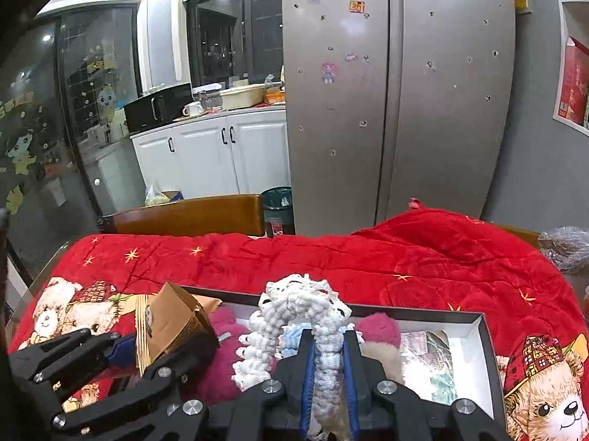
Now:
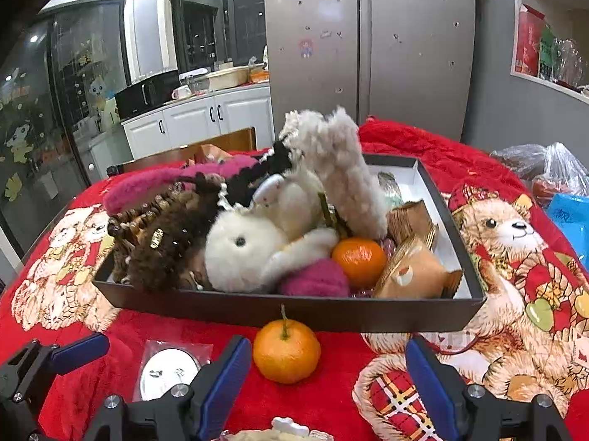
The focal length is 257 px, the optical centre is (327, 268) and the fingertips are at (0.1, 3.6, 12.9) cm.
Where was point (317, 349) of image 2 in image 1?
out of view
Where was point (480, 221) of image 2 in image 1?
[534, 406]
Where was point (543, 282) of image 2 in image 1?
out of view
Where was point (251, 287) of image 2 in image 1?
out of view
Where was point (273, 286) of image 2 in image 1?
out of view
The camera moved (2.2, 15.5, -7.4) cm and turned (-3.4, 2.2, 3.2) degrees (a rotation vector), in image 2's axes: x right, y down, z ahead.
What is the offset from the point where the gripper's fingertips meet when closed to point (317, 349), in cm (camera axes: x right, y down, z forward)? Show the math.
Match in image 1: out of view, so can't triangulate
Depth by eye ≈ 14.4 cm
Right of the camera ≈ -0.6 cm
Down from the camera ≈ 4.7 cm
From the fingertips = (right, down, depth) − fingertips = (-0.6, 4.7, 14.4) − (0.1, 3.6, 12.9) = (-0.7, 1.1, 1.5) cm
Between the fingers? maybe
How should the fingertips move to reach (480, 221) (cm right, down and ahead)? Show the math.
Match in image 1: (534, 406)
Lens distortion: too large to triangulate
Depth by eye ≈ 23.6 cm
Right of the camera ≈ 16.3 cm
Down from the camera ≈ -5.1 cm
From the fingertips = (right, down, depth) − fingertips = (16.3, -5.1, 23.6) − (0.1, 3.6, 12.9) = (16.2, -8.7, 10.7) cm
Between the fingers? no
